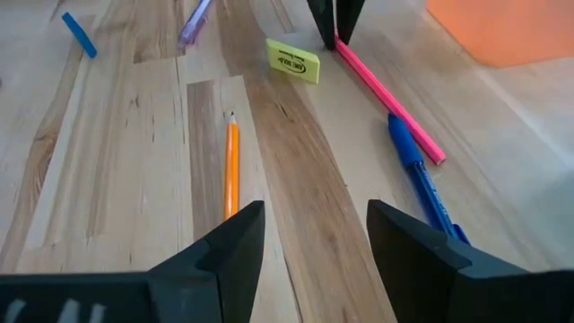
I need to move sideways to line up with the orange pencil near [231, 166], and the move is 0.047 metres to the left.
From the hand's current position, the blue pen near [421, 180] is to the right.
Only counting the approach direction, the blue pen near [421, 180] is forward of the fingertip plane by 0.055 metres.
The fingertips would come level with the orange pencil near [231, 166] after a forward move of 0.067 metres.
